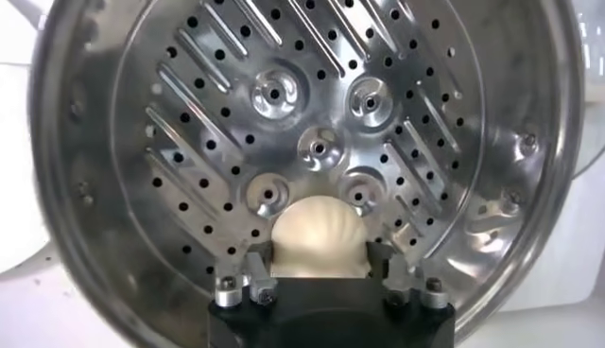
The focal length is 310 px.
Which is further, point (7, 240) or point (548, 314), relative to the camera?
point (548, 314)

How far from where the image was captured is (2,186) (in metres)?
0.31

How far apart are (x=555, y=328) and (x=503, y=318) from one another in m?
0.07

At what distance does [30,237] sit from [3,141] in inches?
4.08

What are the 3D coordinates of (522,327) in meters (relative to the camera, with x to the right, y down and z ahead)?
(0.338, 0.238, 0.479)

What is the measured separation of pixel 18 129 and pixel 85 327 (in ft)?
0.78

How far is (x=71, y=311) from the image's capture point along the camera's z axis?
14.15 inches

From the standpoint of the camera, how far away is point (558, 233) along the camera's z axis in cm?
49.5

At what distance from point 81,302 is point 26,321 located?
59 millimetres

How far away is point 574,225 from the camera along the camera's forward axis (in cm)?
50.1

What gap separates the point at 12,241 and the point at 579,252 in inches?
31.50

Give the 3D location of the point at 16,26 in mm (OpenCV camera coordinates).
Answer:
(-259, -133, 276)

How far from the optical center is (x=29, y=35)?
281mm

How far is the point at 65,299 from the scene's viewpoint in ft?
1.16

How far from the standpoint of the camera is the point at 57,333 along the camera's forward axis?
362 mm

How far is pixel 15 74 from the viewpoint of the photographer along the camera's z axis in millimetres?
287

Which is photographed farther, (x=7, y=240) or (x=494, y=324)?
(x=494, y=324)

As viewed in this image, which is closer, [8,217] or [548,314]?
[8,217]

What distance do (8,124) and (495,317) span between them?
2.257ft

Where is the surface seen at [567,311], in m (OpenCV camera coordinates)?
(0.442, 0.230, 0.519)

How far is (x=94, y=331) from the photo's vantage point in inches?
14.59
